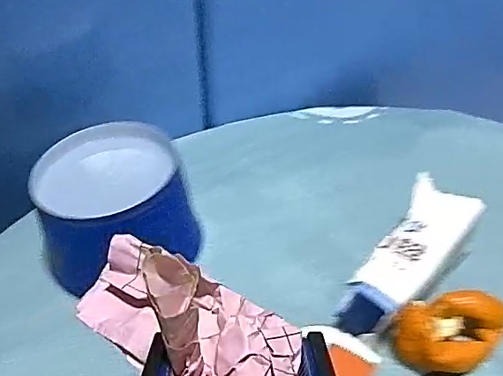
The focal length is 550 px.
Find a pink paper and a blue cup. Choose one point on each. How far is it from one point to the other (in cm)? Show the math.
Pink paper: pixel (232, 351), depth ≈ 11.5 cm
Blue cup: pixel (109, 180), depth ≈ 23.5 cm
Gap across the image ≈ 7.3 cm
Depth gap = 23.5 − 11.5 = 12.0 cm
Distance = √(gap across the image² + depth gap²) = √(7.3² + 12.0²) = 14.0 cm
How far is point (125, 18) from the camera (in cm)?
28.2
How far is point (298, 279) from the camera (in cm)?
25.9
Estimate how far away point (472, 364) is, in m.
0.215
